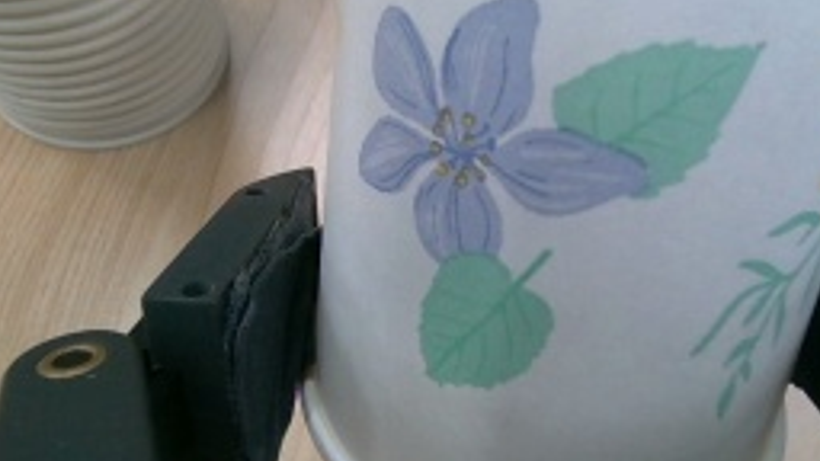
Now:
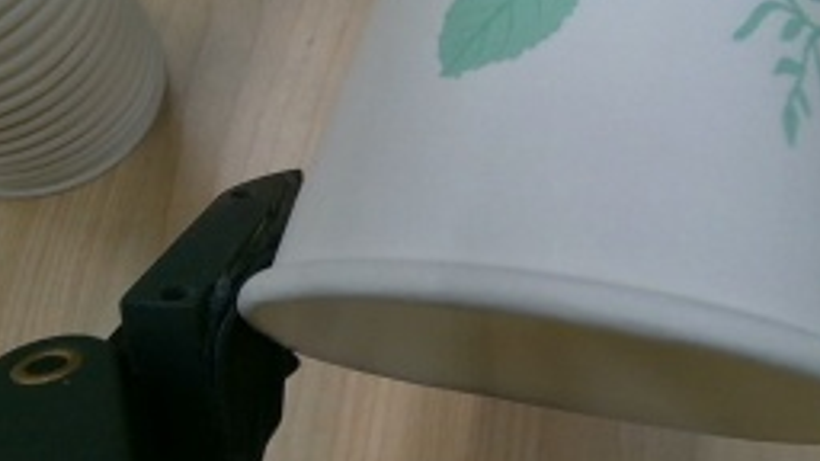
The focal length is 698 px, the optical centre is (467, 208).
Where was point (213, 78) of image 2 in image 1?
[271, 60]
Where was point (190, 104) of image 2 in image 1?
[247, 81]
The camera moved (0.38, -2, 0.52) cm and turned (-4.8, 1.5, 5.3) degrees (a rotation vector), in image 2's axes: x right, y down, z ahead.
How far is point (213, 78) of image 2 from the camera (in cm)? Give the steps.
Match in image 1: (271, 60)
Lens distortion: small
Corrected for the turn = (271, 60) rotated by (4.8, -1.5, -5.3) degrees = (231, 17)
Shift in y = 17 - 78 = -61 px
Pixels from centre = 17 - 208 = -191 px
Depth = (focal length * move down - pixels from centre * move ahead) / shift = (698 * (-2) - (-191) * 0.52) / (-61) = (-1396 - (-99.32)) / (-61) = -1296.68 / (-61) = 21.3 cm
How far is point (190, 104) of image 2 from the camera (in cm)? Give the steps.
Match in image 1: (247, 81)
Lens distortion: small
Corrected for the turn = (247, 81) rotated by (4.8, -1.5, -5.3) degrees = (209, 41)
Shift in y = 41 - 104 = -63 px
Pixels from centre = 41 - 208 = -167 px
Depth = (focal length * move down - pixels from centre * move ahead) / shift = (698 * (-2) - (-167) * 0.52) / (-63) = (-1396 - (-86.84)) / (-63) = -1309.16 / (-63) = 20.8 cm
